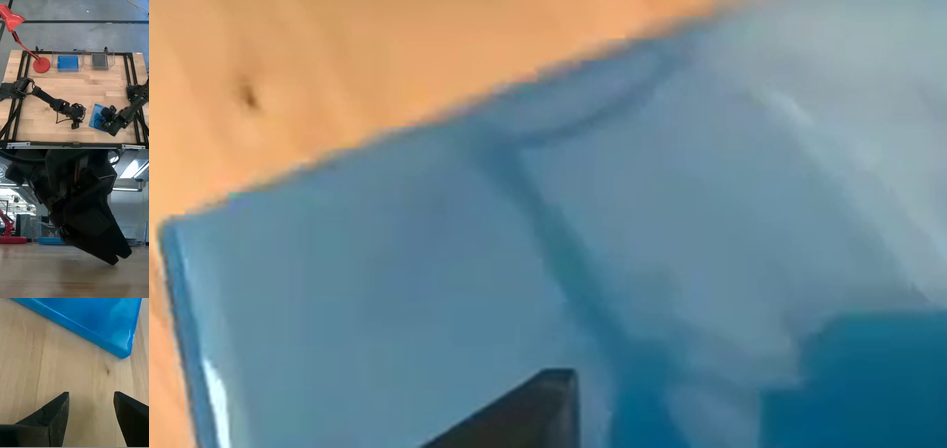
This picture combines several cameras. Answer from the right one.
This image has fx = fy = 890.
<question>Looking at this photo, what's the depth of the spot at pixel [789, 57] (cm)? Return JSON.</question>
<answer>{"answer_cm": 14}</answer>
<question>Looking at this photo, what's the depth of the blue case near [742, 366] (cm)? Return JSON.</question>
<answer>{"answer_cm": 13}</answer>
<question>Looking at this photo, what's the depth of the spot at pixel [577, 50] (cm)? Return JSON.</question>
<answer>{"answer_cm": 15}</answer>
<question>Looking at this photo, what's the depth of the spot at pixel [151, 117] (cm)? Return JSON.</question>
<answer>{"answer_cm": 18}</answer>
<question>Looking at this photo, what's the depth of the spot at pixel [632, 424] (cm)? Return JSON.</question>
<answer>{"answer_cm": 14}</answer>
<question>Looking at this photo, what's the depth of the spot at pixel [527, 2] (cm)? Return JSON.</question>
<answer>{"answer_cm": 16}</answer>
